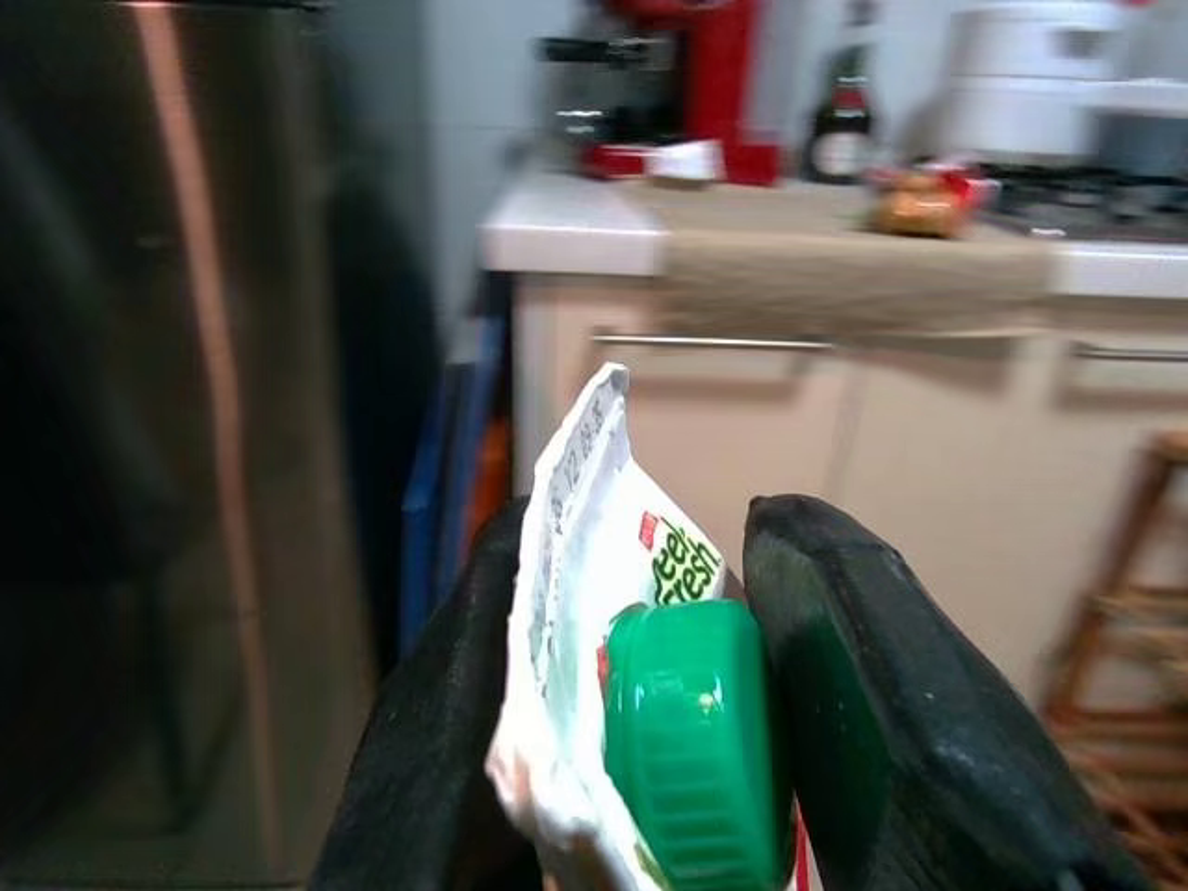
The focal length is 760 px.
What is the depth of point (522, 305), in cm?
62.2
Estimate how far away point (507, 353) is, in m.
0.650
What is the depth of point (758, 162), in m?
0.896
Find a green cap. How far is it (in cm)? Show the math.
Position in the image: (632, 689)
Endpoints: (606, 745), (771, 745)
Size in pixels = 771 - 606 = 165 px
True size ≈ 1.6 cm
Depth = focal length · true size / size in pixels = 760 · 1.6 / 165 = 7.4 cm
